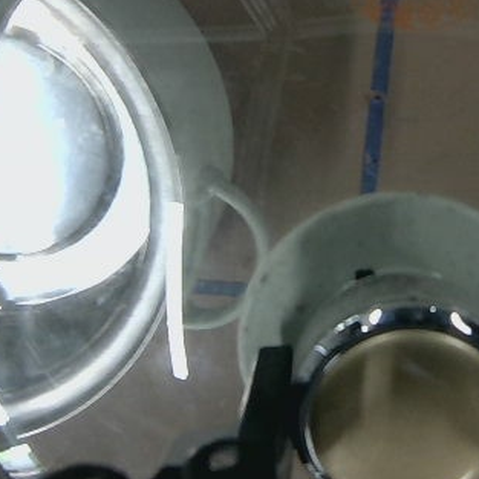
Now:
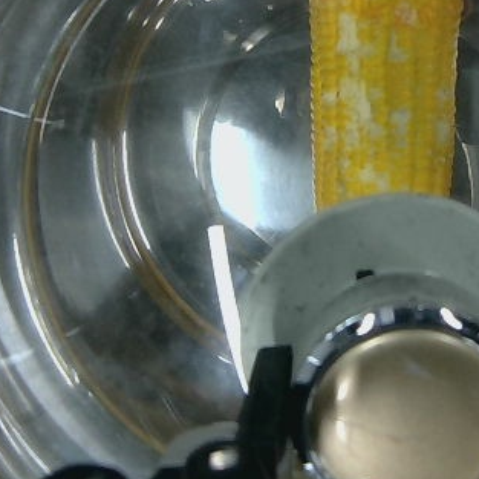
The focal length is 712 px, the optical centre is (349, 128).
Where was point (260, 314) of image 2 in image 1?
moved
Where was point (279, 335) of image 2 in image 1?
moved
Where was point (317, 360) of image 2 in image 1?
moved
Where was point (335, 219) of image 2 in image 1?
moved
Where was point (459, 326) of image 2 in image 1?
moved
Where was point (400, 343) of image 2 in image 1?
moved
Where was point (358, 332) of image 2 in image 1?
moved
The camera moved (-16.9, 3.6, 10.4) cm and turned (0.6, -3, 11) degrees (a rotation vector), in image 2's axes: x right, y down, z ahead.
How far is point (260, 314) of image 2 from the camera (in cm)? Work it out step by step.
Match in image 1: it moved, so can't triangulate
Estimated depth: about 15.5 cm
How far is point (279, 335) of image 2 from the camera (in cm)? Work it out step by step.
Match in image 1: it moved, so can't triangulate
Estimated depth: about 15.4 cm
